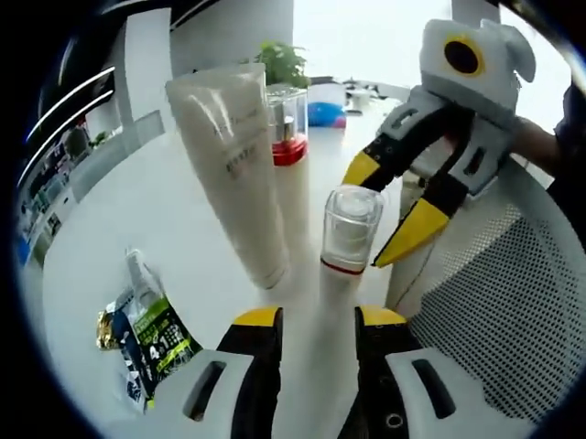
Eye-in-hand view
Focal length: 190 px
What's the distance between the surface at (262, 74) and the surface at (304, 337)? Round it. 20 cm.
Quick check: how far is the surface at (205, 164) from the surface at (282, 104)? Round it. 7 cm.
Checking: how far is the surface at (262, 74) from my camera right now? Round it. 8 cm.
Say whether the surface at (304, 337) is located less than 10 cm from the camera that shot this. No.
